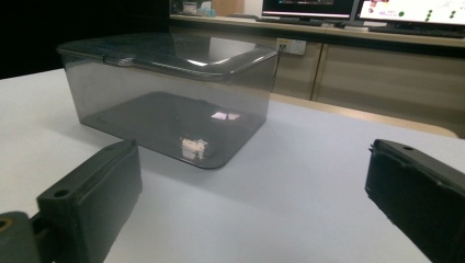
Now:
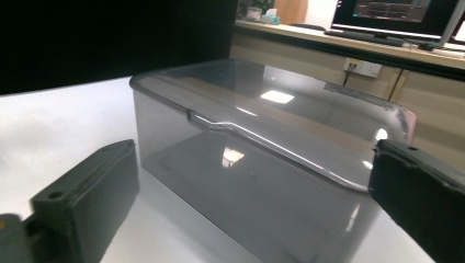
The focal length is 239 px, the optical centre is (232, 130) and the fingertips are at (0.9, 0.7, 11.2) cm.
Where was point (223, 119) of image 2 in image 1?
[128, 57]
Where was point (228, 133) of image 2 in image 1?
[133, 67]
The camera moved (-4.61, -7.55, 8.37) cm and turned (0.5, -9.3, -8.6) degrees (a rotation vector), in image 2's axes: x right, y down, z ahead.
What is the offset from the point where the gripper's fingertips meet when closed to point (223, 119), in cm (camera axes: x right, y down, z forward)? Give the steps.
Same point in image 1: (128, 57)
Lens distortion: small
Corrected for the turn = (128, 57) rotated by (-0.5, 9.3, 8.6) degrees = (183, 52)
Disparity in y = 52 - 119 = -67 px
Pixels from centre = 52 - 130 = -78 px
Depth = (focal length · move down - pixels from centre · move ahead) / disparity = (239 · (-7.55) - (-78) · 8.37) / (-67) = (-1804.45 - (-652.86)) / (-67) = -1151.59 / (-67) = 17.2 cm
Right of the camera = (x - centre x) · depth / focal length = (223 - 232) · 17.2 / 239 = -0.6 cm
Down from the camera = (y - centre y) · depth / focal length = (119 - 130) · 17.2 / 239 = -0.8 cm
From the fingertips = (right, down, depth) - fingertips = (-0.6, -0.8, 17.2) - (0.9, 0.7, 11.2) = (-1.5, -1.5, 6.0) cm
Between the fingers? no
